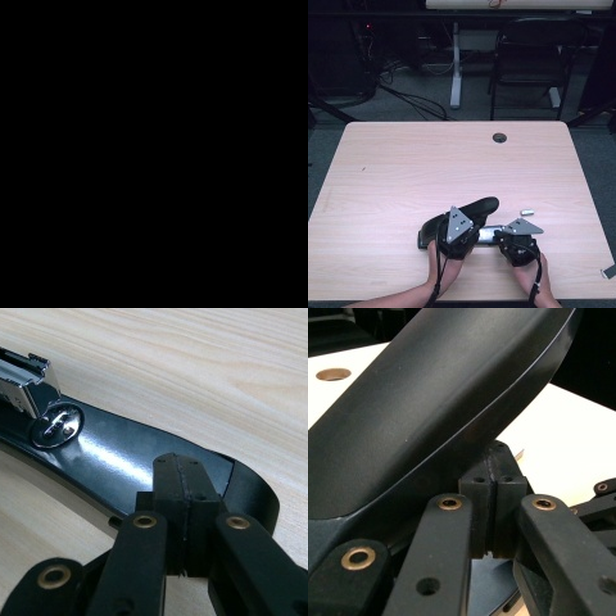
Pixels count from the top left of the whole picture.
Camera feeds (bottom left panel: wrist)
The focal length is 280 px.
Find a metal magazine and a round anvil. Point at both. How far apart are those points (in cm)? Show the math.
Metal magazine: pixel (17, 376), depth ≈ 11.8 cm
Round anvil: pixel (57, 425), depth ≈ 13.1 cm
Gap in the image plane ≈ 2.3 cm
Depth gap = 13.1 - 11.8 = 1.3 cm
Straight-line distance = √(gap in the image plane² + depth gap²) = √(2.3² + 1.3²) = 2.6 cm
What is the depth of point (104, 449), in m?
0.125
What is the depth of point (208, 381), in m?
0.173
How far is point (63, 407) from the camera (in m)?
0.136
